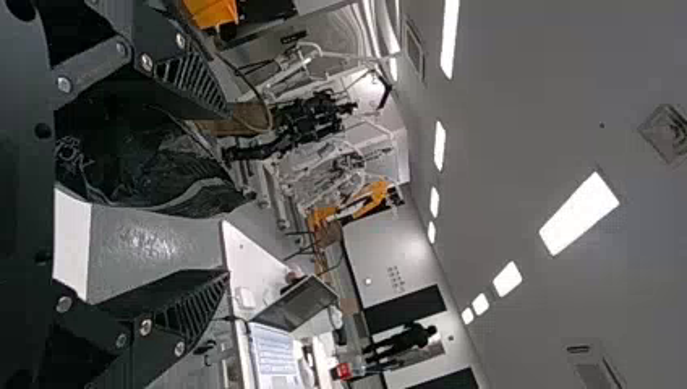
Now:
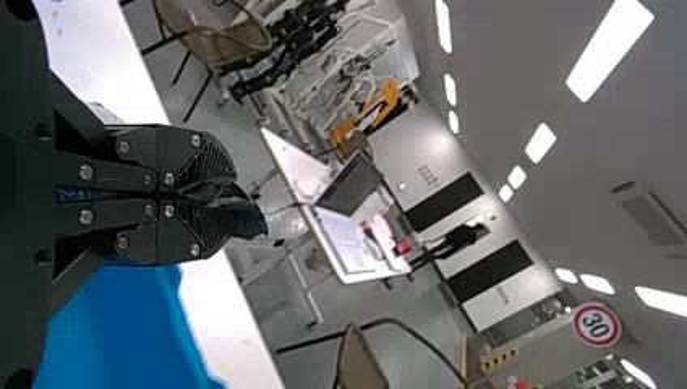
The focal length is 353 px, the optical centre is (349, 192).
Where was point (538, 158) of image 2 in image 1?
[504, 292]
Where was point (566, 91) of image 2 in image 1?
[537, 240]
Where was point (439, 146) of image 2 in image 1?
[414, 251]
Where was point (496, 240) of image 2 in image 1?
[449, 363]
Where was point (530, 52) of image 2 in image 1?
[511, 194]
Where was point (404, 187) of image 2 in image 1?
[370, 282]
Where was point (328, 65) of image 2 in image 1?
[324, 151]
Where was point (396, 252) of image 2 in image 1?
[333, 374]
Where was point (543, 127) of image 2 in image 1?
[512, 265]
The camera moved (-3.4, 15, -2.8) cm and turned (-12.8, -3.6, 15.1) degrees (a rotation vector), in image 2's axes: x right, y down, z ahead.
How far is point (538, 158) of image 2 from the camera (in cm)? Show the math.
In image 1: (504, 292)
Lens distortion: small
With the camera's turn undone = (504, 292) rotated by (12.8, 3.6, -15.1) degrees = (538, 167)
Parallax in y = 167 - 158 = 9 px, too small to triangulate
Estimated depth ≈ 522.8 cm
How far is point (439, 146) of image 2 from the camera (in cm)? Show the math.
In image 1: (414, 251)
Lens distortion: small
With the camera's turn undone = (414, 251) rotated by (12.8, 3.6, -15.1) degrees = (439, 151)
Parallax in y = 151 - 146 = 5 px, too small to triangulate
Estimated depth ≈ 859.2 cm
